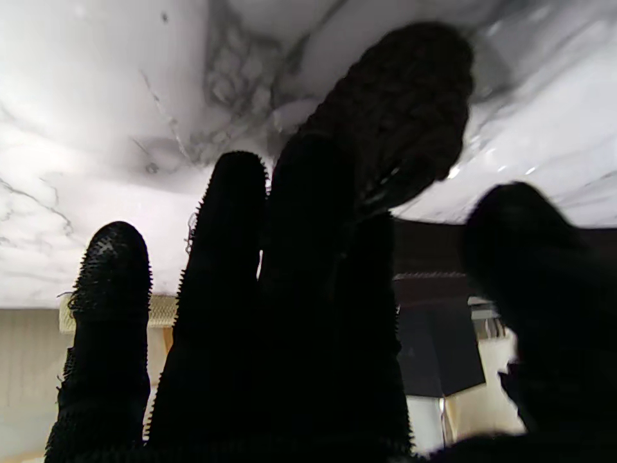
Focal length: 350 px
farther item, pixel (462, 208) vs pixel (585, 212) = pixel (585, 212)
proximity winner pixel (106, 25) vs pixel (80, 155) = pixel (106, 25)
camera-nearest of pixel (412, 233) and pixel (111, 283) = pixel (111, 283)
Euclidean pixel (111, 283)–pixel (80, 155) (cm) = 4.7
